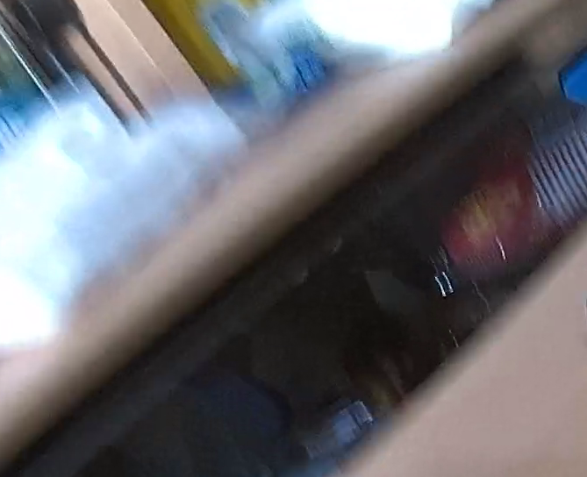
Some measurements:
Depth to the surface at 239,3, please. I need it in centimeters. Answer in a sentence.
In camera coordinates, the surface at 239,3 has a depth of 41.3cm.
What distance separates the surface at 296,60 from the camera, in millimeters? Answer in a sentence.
In this image, the depth of the surface at 296,60 is roughly 325mm.
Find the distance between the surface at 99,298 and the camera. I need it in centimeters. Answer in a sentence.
The camera is separated from the surface at 99,298 by 19.5cm.
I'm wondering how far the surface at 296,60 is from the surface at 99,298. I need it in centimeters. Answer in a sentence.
The distance of the surface at 99,298 from the surface at 296,60 is about 18.1cm.
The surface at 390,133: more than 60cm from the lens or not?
No.
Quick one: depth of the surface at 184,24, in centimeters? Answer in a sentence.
The depth of the surface at 184,24 is 39.4cm.
